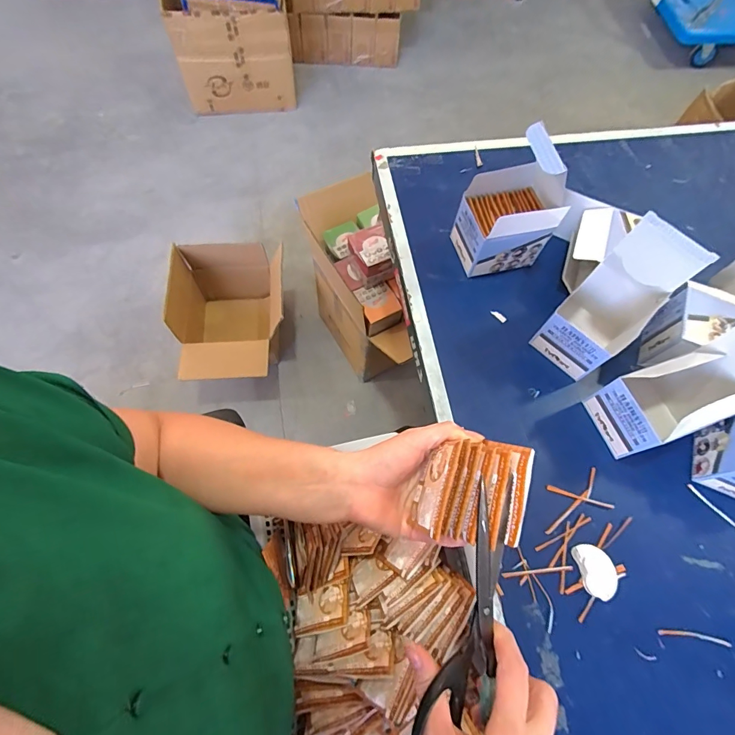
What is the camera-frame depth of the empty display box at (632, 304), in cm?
45.9
